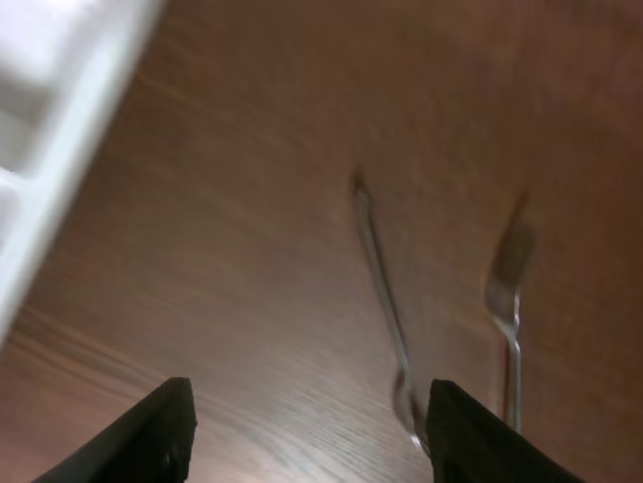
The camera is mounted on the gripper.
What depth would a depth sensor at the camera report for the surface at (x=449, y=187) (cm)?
25.4
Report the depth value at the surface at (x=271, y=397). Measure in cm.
27.1
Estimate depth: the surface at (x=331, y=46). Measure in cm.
23.6
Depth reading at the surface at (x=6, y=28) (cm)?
22.0
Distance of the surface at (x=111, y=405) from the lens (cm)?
26.5
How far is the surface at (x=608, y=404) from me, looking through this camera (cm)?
28.7
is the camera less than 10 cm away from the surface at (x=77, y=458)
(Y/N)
Y.
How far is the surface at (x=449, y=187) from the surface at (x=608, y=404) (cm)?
18.0
